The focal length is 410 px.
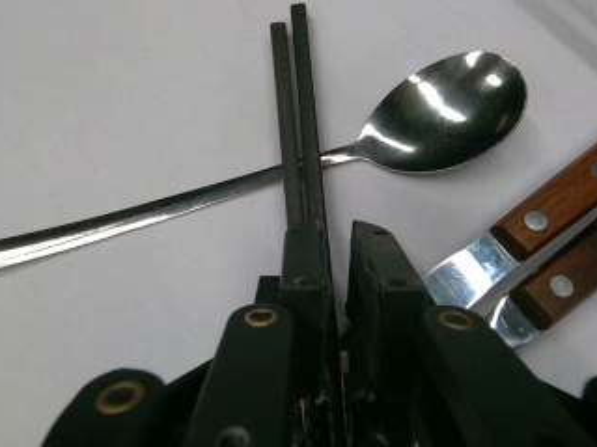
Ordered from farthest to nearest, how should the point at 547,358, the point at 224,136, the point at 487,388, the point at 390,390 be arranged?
1. the point at 224,136
2. the point at 547,358
3. the point at 390,390
4. the point at 487,388

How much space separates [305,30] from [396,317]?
123mm

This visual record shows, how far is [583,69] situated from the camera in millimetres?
144

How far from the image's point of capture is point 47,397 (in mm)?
112

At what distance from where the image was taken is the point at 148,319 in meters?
0.119

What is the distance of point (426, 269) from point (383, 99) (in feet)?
0.193

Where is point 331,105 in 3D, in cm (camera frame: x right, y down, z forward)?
(1.2, -4.2, 14.4)

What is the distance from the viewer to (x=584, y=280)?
109mm

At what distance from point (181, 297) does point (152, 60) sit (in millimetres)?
95

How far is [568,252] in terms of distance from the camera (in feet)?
0.367

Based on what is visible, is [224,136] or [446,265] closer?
[446,265]

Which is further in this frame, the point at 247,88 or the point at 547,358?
the point at 247,88

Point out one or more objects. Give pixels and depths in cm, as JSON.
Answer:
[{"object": "steel spoon", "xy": [444, 112], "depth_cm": 12.5}]

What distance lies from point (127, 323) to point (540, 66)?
0.164 m

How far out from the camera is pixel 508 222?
11.7 cm

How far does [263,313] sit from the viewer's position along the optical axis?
0.068 meters

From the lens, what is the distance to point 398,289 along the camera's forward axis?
0.222ft

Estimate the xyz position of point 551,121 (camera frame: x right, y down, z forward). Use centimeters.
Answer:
(8.5, -3.4, 13.7)
